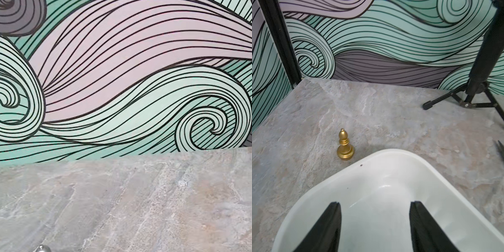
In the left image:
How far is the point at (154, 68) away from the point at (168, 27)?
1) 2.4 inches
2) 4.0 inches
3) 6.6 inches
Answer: 1
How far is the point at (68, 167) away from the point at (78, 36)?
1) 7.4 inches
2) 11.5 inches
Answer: 1
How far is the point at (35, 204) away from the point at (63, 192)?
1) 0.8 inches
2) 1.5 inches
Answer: 2
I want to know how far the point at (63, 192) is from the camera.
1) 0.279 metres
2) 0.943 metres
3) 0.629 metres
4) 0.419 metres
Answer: 4
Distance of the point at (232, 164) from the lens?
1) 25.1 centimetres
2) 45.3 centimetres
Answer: 2
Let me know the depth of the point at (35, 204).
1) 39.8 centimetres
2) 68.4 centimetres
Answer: 1
